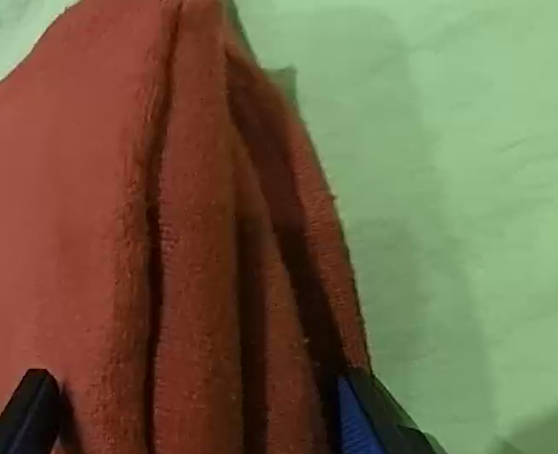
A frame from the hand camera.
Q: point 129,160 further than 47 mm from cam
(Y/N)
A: Y
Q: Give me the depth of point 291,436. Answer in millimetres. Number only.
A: 98
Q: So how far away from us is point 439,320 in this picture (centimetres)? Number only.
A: 10.4
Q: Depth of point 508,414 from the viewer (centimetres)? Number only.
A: 9.0
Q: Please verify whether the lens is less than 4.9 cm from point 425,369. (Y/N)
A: N
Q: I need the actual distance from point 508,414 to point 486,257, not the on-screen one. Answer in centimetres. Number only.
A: 3.1
